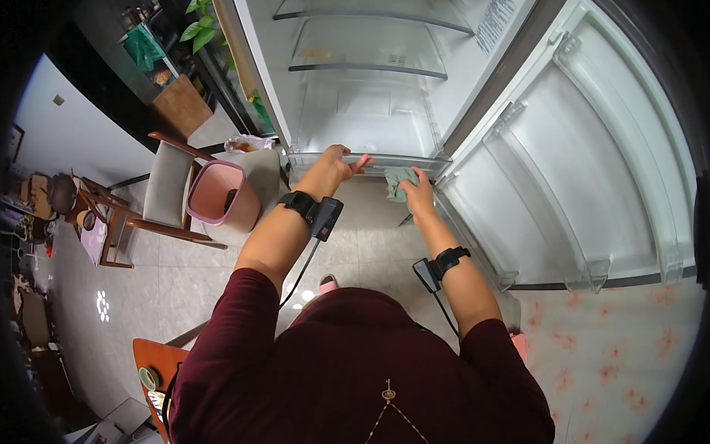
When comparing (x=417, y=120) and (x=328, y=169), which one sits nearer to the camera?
(x=328, y=169)

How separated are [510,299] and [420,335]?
5.152 feet

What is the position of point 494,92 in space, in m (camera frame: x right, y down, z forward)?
(0.265, -0.250, 0.337)

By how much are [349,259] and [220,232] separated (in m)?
0.773

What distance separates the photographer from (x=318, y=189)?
15.82 inches

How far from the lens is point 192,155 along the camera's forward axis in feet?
2.932

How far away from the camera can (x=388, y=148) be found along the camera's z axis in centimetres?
73.3

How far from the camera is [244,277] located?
0.289m

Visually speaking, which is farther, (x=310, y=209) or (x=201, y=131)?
(x=201, y=131)

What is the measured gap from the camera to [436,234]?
0.442 m

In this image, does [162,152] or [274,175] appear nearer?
[162,152]

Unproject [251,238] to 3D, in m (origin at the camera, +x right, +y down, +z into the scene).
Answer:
(-0.161, 0.025, 0.340)

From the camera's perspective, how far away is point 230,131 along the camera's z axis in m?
1.719

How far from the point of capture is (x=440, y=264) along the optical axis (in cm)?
42.0

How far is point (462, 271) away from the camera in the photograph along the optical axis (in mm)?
392

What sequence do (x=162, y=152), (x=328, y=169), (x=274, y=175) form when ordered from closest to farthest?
(x=328, y=169), (x=162, y=152), (x=274, y=175)

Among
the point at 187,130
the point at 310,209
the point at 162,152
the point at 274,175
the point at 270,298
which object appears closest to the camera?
the point at 270,298

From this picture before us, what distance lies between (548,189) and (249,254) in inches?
21.50

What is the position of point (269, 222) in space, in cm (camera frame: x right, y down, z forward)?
(-13.3, 0.0, 34.8)

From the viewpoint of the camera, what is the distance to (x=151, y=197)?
68.8 centimetres

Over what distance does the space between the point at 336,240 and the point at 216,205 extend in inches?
29.52

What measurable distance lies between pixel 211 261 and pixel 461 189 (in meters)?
1.590

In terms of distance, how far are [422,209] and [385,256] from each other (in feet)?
3.416
